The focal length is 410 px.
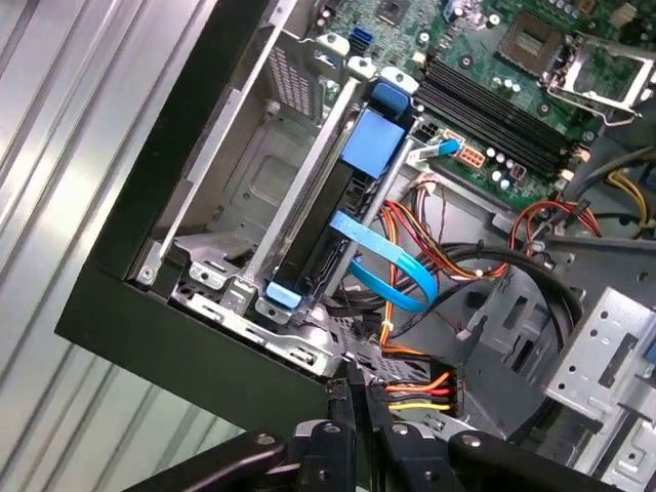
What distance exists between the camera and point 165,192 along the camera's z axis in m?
0.173

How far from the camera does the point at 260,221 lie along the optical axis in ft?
1.133

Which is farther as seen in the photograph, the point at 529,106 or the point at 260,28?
the point at 529,106

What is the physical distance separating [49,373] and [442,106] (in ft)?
1.335

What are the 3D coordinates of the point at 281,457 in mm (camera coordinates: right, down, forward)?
(-12, 53, 104)

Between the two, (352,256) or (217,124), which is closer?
(217,124)

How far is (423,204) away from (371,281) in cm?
10.6

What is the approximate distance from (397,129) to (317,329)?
0.361ft

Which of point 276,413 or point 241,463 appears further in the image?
point 276,413

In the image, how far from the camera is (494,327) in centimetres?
30.1

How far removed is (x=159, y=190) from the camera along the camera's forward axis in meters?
0.173

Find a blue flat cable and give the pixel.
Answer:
(411, 269)

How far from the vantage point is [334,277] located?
8.09 inches

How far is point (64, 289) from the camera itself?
350 mm

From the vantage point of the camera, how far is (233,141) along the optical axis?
28.7 cm

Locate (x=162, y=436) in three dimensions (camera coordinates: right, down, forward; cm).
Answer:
(-14.9, 16.7, 36.2)

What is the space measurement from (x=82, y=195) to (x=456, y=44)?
13.25 inches

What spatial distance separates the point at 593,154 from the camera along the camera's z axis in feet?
1.130
